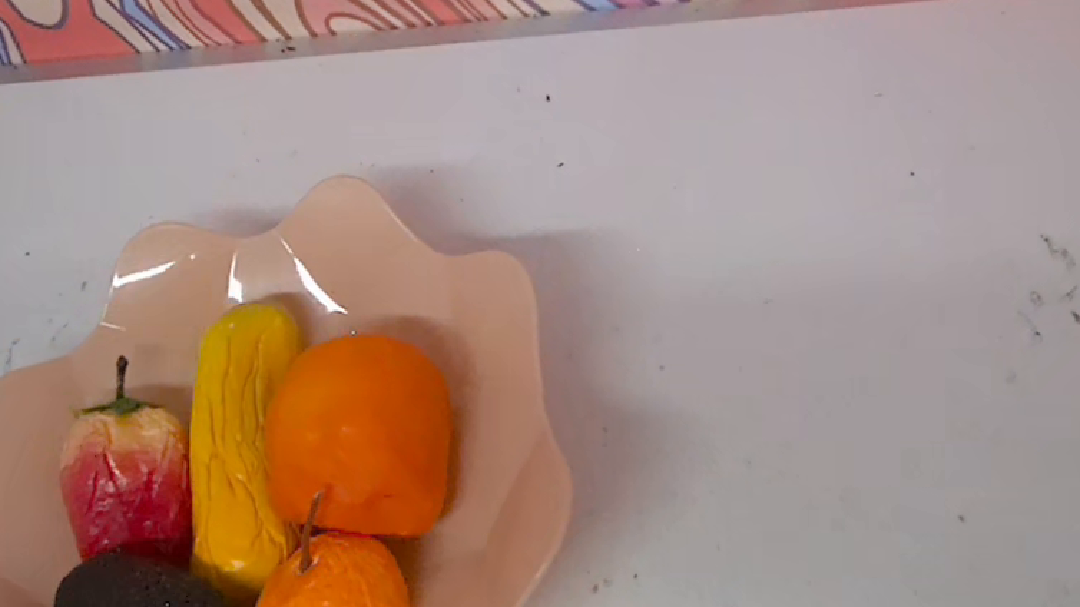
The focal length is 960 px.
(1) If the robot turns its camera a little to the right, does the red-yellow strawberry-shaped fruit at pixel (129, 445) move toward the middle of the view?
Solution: No
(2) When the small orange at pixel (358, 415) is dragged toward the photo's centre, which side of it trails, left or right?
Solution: Left
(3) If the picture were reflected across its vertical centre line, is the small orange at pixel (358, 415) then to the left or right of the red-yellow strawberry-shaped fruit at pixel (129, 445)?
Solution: Left
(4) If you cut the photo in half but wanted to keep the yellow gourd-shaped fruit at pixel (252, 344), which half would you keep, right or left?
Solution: Left
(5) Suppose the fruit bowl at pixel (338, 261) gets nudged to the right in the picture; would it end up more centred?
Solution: Yes
